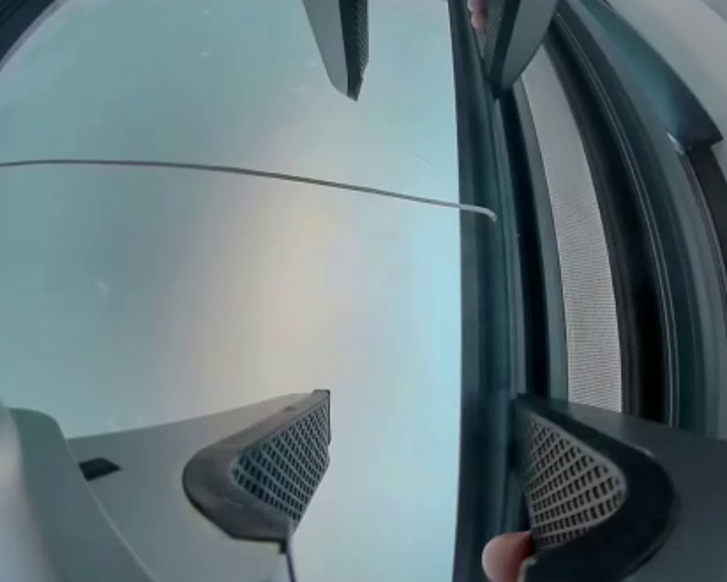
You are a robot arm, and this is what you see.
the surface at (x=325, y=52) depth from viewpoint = 4.3 inches
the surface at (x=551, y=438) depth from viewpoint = 2.1 inches
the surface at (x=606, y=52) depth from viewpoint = 4.1 inches
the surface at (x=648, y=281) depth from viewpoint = 3.5 inches
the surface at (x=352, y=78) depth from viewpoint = 4.8 inches
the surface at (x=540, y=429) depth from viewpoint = 2.3 inches
